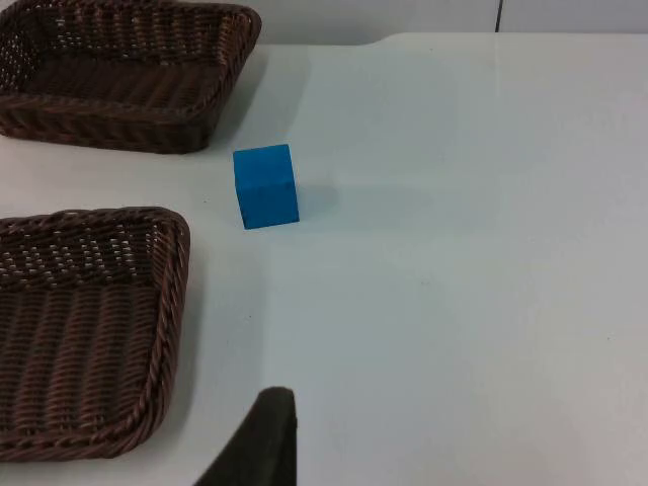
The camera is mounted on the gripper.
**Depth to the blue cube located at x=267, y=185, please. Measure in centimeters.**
Its depth is about 50.1 centimeters.

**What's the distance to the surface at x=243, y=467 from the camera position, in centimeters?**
Roughly 8.2 centimeters.

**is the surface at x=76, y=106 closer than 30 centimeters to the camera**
No

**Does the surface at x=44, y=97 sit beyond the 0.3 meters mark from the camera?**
Yes

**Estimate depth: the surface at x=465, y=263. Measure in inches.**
Close to 19.6 inches.

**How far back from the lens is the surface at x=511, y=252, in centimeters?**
50.1 centimeters, roughly.

